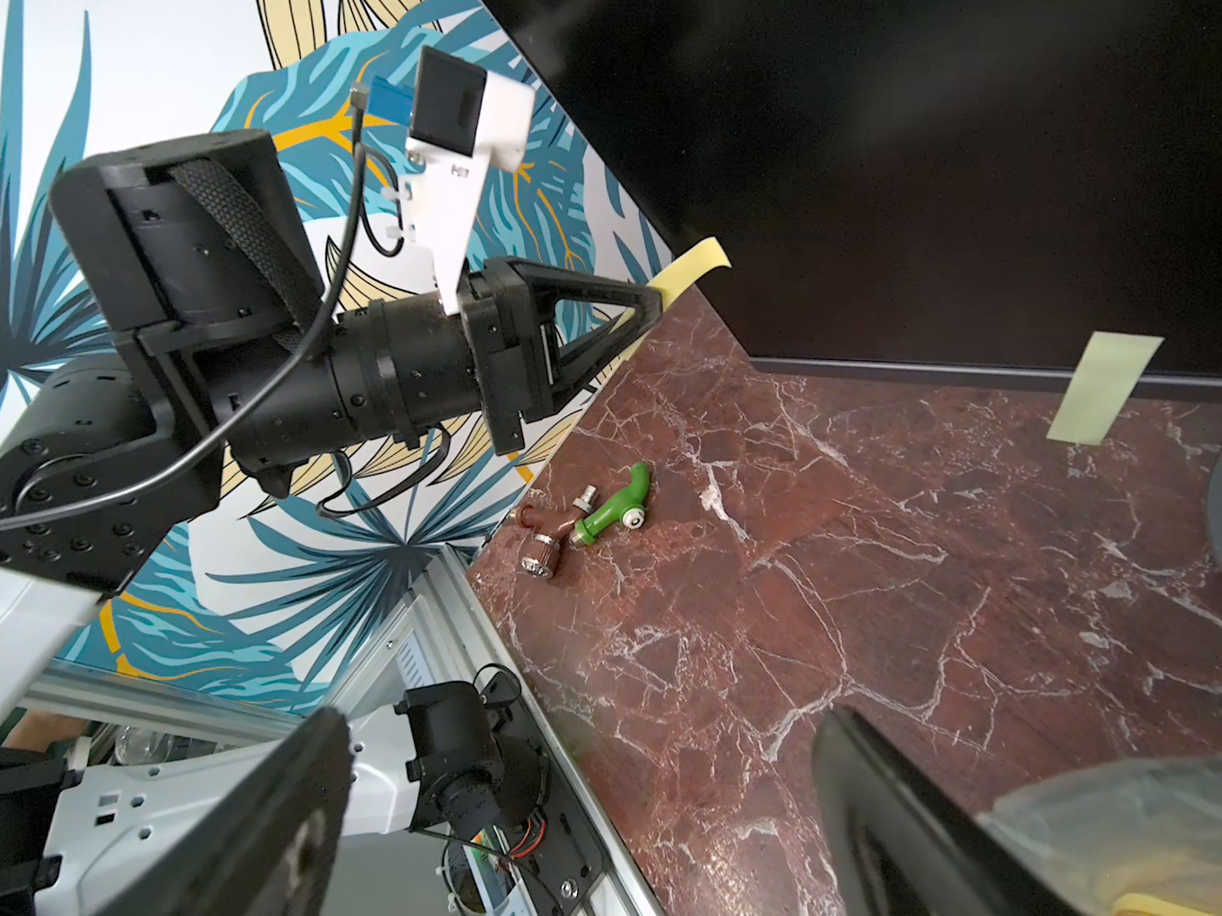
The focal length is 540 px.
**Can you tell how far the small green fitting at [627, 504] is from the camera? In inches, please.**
Roughly 22.1in

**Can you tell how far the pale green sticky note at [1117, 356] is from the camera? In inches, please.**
Roughly 8.5in

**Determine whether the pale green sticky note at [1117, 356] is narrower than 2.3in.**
Yes

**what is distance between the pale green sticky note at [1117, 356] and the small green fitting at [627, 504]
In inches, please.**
Roughly 15.6in

